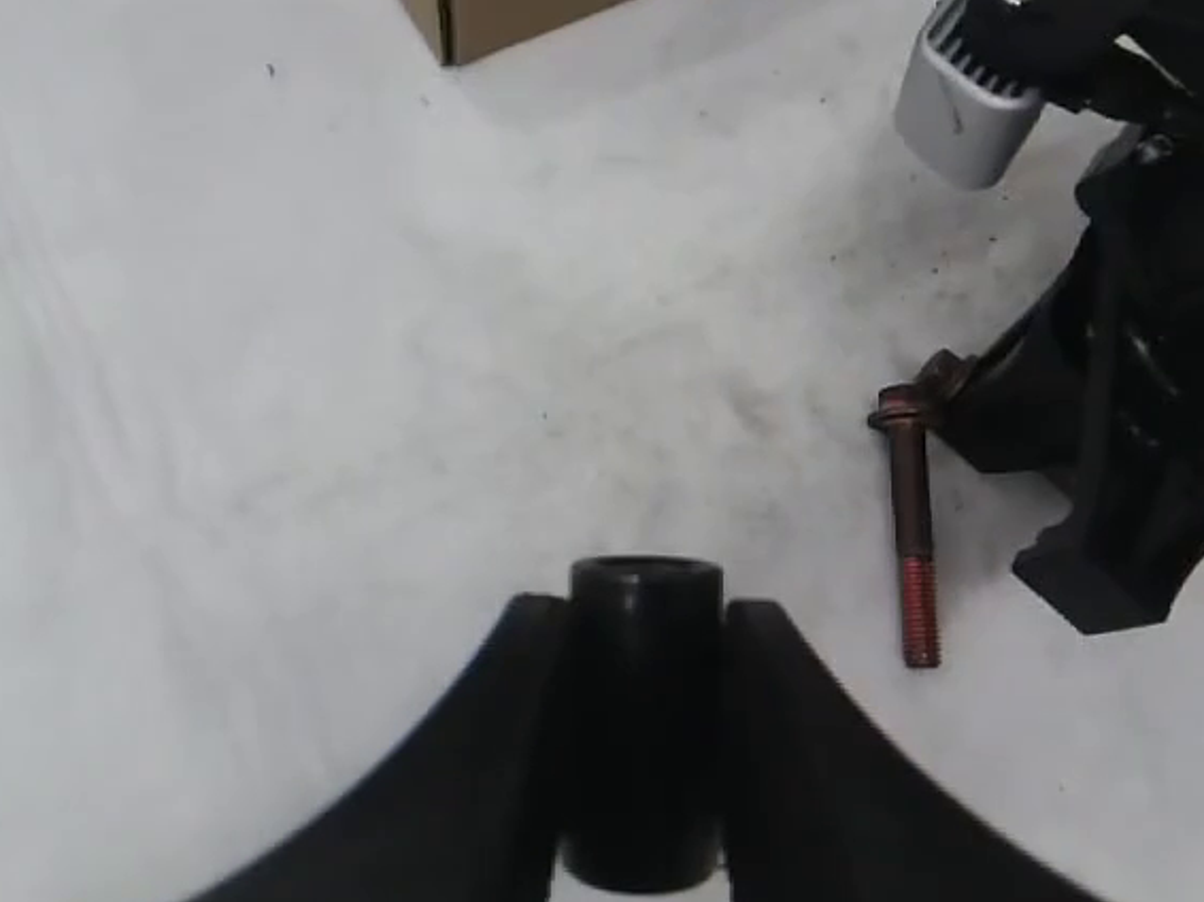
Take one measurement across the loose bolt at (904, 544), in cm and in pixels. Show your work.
Physical size ≈ 7.5 cm
Edges: (897, 386), (910, 669)
Apparent size = sqrt((910 - 897)^2 + (669 - 386)^2) = 283 px
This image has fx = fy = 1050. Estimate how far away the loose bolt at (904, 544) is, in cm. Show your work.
Distance from the camera = focal length * physical size / apparent size = 1050 * 7.5 / 283 = 27.8 cm
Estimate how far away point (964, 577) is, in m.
0.28
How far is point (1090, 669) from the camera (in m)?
0.28
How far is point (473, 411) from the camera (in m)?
0.28
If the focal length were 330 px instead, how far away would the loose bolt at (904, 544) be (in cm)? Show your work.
Distance from the camera = focal length * physical size / apparent size = 330 * 7.5 / 283 = 8.7 cm
